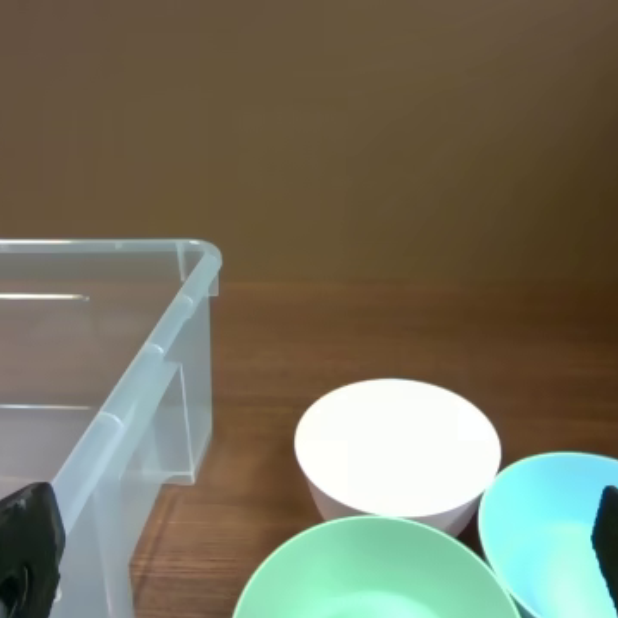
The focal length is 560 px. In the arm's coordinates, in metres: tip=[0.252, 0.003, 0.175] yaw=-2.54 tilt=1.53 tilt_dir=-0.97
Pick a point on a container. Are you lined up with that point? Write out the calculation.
Container: at (369, 567)
Where the gripper would land if it went straight down: below the picture
Gap right in the picture: about 0.014 m
Gap up in the picture: about 0.120 m
Picture right, in the arm's axes = (cos(yaw), sin(yaw)) = (cos(-2.54), sin(-2.54)) = (-0.824, -0.566)
Picture up, in the arm's axes = (-sin(yaw), cos(yaw)) = (0.566, -0.824)
Move = gap right * picture right + gap up * picture up = 0.014 * (-0.824, -0.566) + 0.120 * (0.566, -0.824) = (0.056, -0.107) m
New position = tip + move = (0.252, 0.003) + (0.056, -0.107) = (0.308, -0.104) m
Distance to move = sqrt(0.056^2 + (-0.107)^2) = 0.121 m
Lined up (within 0.02 m)? 0.121 >= 0.02, so no
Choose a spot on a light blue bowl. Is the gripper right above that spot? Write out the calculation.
Light blue bowl: at (537, 513)
Where the gripper would land if it went straight down: below the picture
Gap right in the picture: about 0.110 m
Gap up in the picture: about 0.161 m
Picture right, in the arm's axes = (cos(yaw), sin(yaw)) = (cos(-2.54), sin(-2.54)) = (-0.824, -0.566)
Picture up, in the arm's axes = (-sin(yaw), cos(yaw)) = (0.566, -0.824)
Move = gap right * picture right + gap up * picture up = 0.110 * (-0.824, -0.566) + 0.161 * (0.566, -0.824) = (0.000, -0.195) m
New position = tip + move = (0.252, 0.003) + (0.000, -0.195) = (0.252, -0.192) m
Distance to move = sqrt(0.000^2 + (-0.195)^2) = 0.195 m
Lined up (within 0.02 m)? 0.195 >= 0.02, so no
